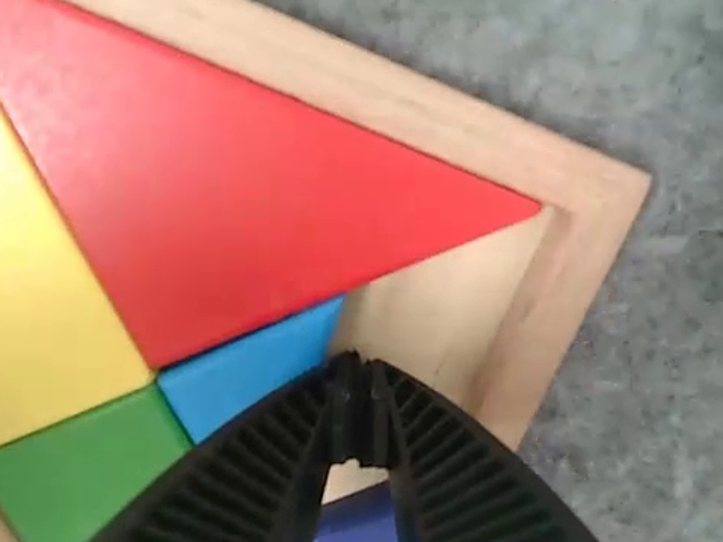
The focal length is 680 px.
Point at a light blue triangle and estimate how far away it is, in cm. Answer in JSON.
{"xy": [249, 366], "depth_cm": 11.1}
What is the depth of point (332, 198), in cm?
10.5
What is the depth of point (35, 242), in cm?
10.4
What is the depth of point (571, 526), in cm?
8.7
